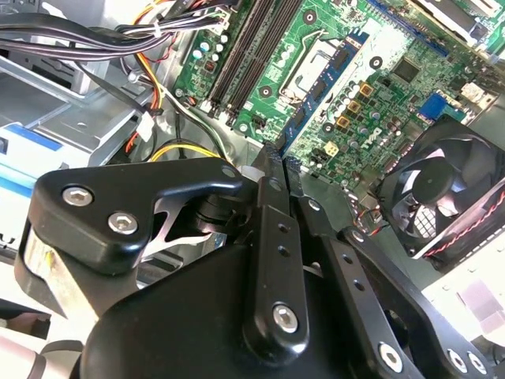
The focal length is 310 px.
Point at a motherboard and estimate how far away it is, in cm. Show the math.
Location: (272, 90)
Endpoints: (189, 99), (493, 99)
Apparent size = 493 - 189 = 304 px
Actual size ~ 27.3 cm
Distance from the camera = focal length * actual size / apparent size = 310 * 27.3 / 304 = 27.8 cm
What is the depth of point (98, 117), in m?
0.214
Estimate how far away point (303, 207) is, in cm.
11.9
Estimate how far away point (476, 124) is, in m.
0.273
